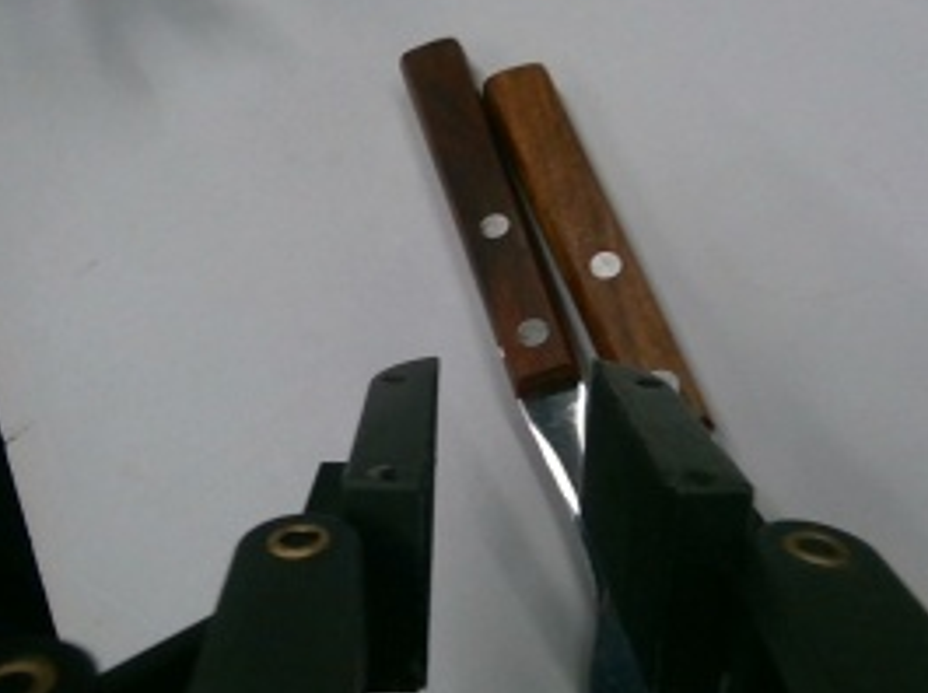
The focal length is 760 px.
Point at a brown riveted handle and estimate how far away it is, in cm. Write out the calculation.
Location: (527, 320)
Endpoints: (460, 228), (520, 207)
Size in pixels = √((520 - 460)² + (228 - 207)²) = 64 px
Physical size ≈ 1.3 cm
Distance from the camera = focal length × physical size / size in pixels = 760 × 1.3 / 64 = 15.4 cm
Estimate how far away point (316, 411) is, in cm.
15.4
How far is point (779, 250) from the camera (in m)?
0.152
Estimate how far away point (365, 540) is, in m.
0.073
